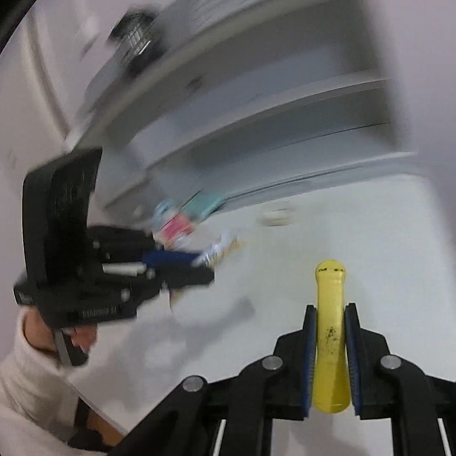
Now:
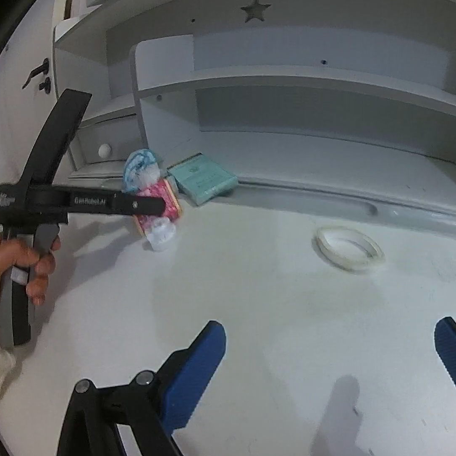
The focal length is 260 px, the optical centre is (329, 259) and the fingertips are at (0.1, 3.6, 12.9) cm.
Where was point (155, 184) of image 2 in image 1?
[172, 219]
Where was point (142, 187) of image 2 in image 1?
[164, 224]
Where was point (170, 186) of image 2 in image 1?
[184, 216]
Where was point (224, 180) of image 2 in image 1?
[214, 201]
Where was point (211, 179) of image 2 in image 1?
[207, 203]
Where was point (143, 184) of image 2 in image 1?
[165, 222]
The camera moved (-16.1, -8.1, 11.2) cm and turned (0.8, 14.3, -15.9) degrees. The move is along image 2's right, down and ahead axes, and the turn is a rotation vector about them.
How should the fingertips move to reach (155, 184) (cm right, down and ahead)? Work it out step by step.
Match in image 1: (172, 219)
Lens distortion: too large to triangulate
Depth ≈ 22.4 cm
Right of the camera ≈ -18.6 cm
Down from the camera ≈ -8.0 cm
From the fingertips = (right, down, depth) - fingertips = (-18.6, -8.0, 22.4) - (0.1, 3.6, 12.9) = (-18.7, -11.6, 9.5) cm
Between the fingers? no
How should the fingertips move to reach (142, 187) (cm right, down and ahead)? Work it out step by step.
Match in image 1: (164, 224)
Lens distortion: too large to triangulate
Depth ≈ 22.3 cm
Right of the camera ≈ -20.5 cm
Down from the camera ≈ -7.8 cm
From the fingertips = (right, down, depth) - fingertips = (-20.5, -7.8, 22.3) - (0.1, 3.6, 12.9) = (-20.6, -11.4, 9.4) cm
Between the fingers? no
